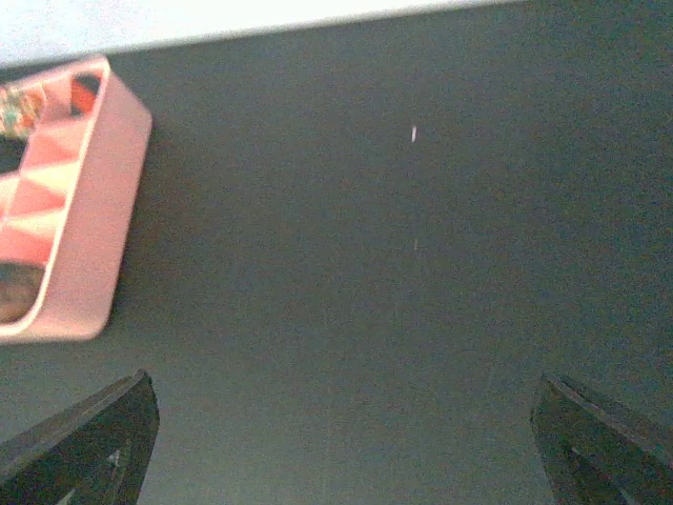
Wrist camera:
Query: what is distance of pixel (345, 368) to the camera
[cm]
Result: 32.9 cm
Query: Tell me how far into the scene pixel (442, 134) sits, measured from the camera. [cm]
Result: 38.2 cm
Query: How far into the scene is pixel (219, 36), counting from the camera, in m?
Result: 0.556 m
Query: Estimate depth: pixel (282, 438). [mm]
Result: 325 mm
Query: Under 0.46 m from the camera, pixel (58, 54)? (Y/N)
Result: N
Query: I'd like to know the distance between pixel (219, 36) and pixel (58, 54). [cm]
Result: 33.1 cm
